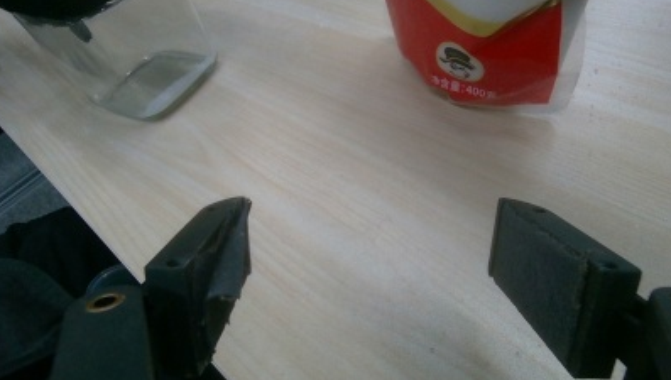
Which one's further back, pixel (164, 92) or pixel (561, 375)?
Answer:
pixel (164, 92)
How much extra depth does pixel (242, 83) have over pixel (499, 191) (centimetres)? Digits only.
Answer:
7.8
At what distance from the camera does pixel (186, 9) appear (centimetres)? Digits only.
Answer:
21.7
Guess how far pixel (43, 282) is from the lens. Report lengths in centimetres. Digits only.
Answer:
27.9
